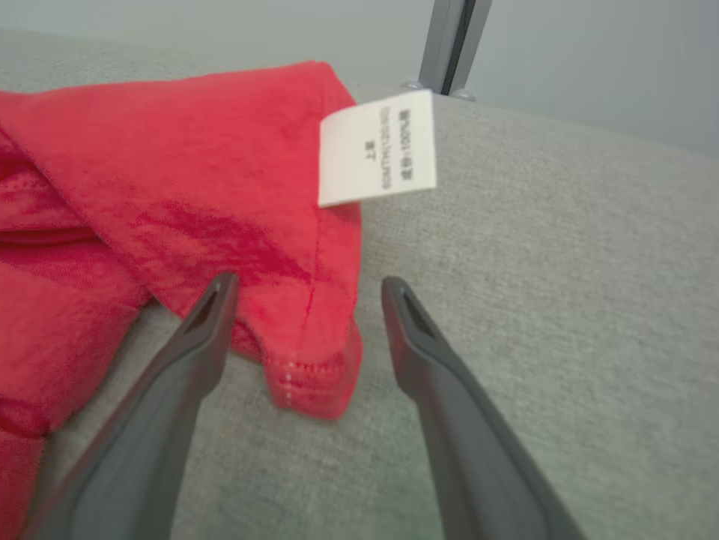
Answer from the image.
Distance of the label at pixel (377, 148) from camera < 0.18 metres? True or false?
True
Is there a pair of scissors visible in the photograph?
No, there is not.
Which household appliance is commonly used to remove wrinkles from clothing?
An iron.
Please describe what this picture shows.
A piece of red fabric with a white printed tag lies on a grey surface, with the two dark fingers of a gripper positioned on either side of one end of it.
